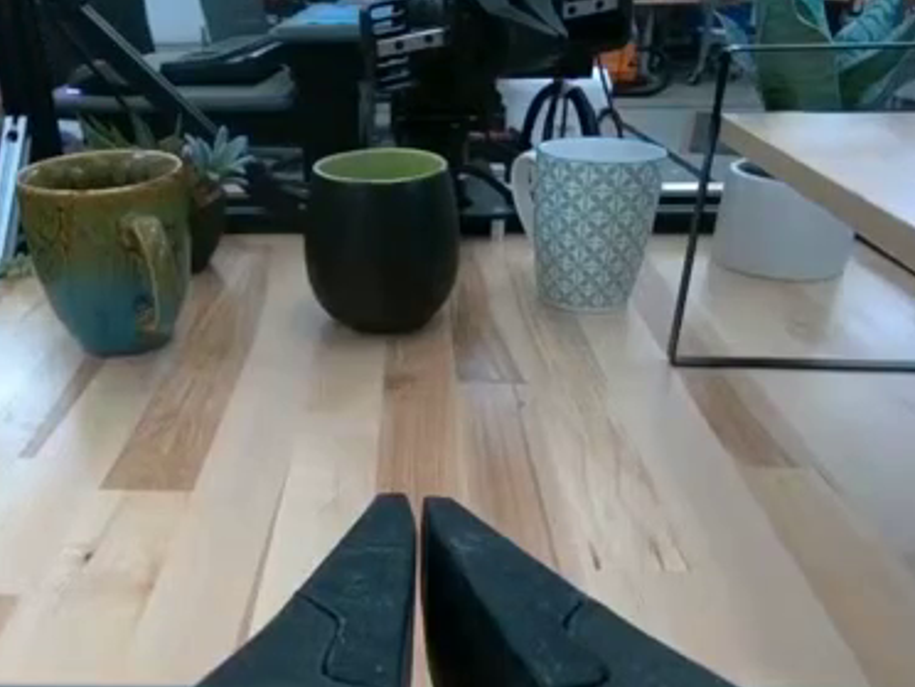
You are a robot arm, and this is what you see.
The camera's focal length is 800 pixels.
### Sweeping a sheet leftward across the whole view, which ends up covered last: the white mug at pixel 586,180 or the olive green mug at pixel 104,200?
the olive green mug

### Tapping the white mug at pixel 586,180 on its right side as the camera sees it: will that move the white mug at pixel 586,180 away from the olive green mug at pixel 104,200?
no

